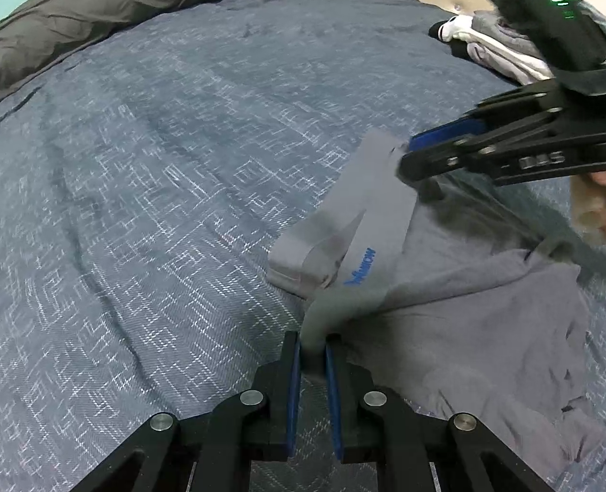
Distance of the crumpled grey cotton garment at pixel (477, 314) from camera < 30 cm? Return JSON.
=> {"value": true}
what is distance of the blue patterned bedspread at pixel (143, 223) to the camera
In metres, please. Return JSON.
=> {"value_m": 0.172}
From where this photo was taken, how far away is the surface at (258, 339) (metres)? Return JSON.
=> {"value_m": 0.142}
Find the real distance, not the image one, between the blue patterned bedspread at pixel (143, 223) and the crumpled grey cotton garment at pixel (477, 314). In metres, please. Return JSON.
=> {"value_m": 0.219}
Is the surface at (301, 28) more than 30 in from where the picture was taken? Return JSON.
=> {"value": false}
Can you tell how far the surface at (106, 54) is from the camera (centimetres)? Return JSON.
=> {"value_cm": 35.2}
